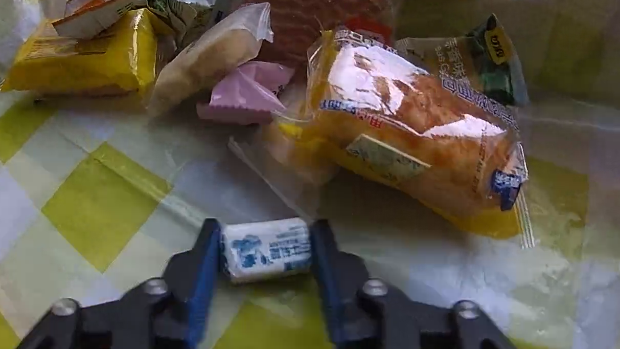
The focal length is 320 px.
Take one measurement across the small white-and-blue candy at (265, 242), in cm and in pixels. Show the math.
Real span ≈ 2.2 cm
Edge pixels: (263, 221), (269, 279)
Apparent span = √((269 - 263)² + (279 - 221)²) = 58 px
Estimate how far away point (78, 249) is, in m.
0.12
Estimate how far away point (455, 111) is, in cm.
10.9
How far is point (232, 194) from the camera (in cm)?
14.1
